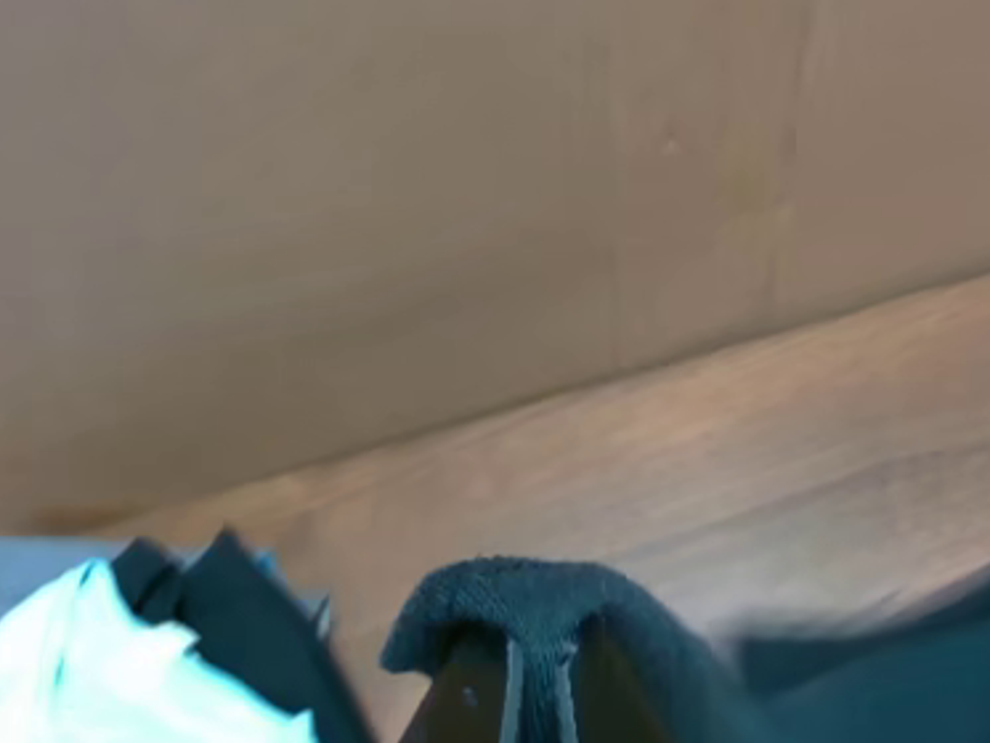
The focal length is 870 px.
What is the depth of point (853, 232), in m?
0.733
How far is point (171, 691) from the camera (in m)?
0.479
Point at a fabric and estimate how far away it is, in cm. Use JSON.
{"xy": [218, 598], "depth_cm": 53.9}
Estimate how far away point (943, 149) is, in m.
0.692
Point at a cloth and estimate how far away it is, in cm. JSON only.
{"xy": [91, 720], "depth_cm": 46.8}
